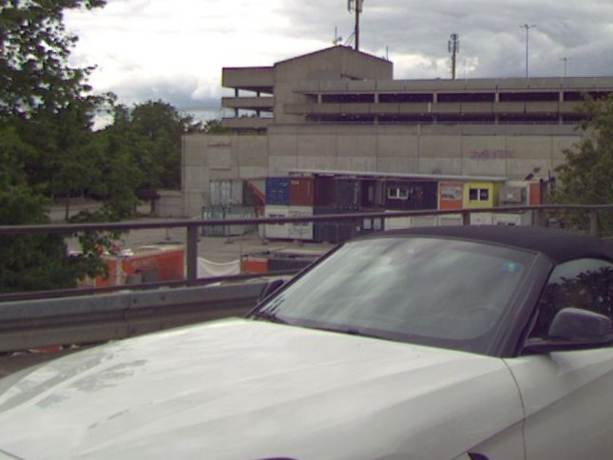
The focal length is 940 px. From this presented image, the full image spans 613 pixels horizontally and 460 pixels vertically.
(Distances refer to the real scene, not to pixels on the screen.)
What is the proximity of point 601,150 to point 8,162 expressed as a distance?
25.2 metres

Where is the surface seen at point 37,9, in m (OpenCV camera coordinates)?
(-5.58, -4.42, 19.73)

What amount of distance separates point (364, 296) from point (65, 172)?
14117mm

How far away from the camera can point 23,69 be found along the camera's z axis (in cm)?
1987

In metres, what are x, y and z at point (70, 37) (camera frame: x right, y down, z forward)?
(-4.71, -3.74, 19.04)

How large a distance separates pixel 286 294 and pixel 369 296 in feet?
2.61

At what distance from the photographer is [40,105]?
2105 centimetres

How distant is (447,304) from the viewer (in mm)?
5112

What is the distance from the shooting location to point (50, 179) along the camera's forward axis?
1907 cm

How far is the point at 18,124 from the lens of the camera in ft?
62.8

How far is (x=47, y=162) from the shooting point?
18.0m

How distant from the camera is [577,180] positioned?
35.8 metres

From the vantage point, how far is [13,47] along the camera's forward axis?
835 inches

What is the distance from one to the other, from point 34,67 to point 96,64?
141cm

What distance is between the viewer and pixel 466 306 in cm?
502

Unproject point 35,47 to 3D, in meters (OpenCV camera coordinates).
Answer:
(-5.79, -3.77, 20.37)
